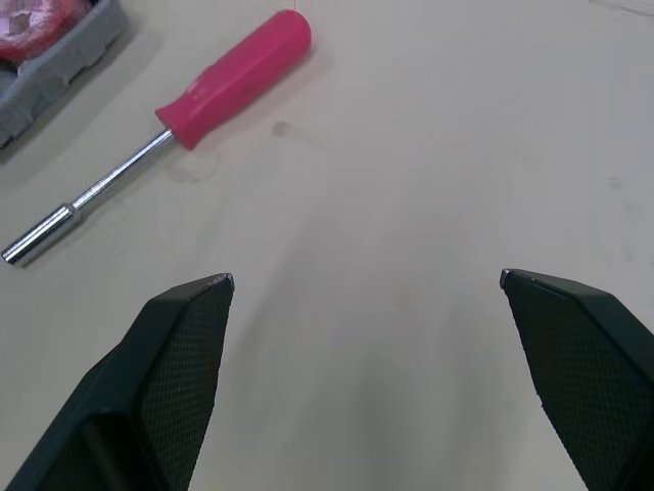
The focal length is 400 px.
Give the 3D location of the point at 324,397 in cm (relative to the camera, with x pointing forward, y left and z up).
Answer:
(14.4, 0.2, -5.4)

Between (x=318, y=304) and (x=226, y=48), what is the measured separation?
0.505 ft

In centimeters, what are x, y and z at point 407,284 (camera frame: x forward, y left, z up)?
(15.8, -3.1, -1.5)

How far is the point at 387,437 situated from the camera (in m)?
0.134

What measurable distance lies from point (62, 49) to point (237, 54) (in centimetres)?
8.6

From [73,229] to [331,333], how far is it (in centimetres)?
12.7

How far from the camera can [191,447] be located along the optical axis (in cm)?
7.2

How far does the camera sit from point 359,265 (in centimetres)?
16.6

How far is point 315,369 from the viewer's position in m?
0.149

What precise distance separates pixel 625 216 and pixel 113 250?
22.1cm

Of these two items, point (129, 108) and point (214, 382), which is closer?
point (214, 382)

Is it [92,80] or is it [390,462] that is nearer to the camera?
[390,462]

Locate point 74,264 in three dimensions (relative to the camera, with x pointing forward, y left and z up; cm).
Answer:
(17.4, 11.1, -0.8)

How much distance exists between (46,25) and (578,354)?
0.256 meters

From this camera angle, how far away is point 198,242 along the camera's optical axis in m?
0.175

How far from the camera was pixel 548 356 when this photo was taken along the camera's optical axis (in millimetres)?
81

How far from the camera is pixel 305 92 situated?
205 millimetres

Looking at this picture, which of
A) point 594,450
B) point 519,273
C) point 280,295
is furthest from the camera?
point 280,295

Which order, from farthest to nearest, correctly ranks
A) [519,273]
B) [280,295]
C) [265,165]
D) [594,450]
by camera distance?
[265,165]
[280,295]
[519,273]
[594,450]

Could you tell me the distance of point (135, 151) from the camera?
190 millimetres

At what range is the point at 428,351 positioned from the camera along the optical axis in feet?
0.465

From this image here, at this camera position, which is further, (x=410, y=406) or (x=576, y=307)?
(x=410, y=406)

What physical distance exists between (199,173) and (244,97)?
0.045 m
